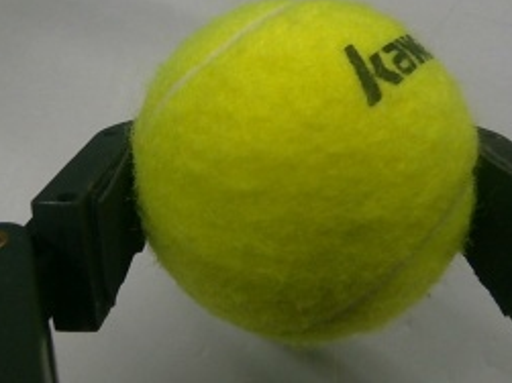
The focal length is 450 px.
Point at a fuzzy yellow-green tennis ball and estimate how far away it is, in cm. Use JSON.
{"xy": [304, 143], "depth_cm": 5.0}
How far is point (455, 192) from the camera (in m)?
0.057
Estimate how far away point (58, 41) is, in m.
0.258
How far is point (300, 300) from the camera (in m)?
0.055
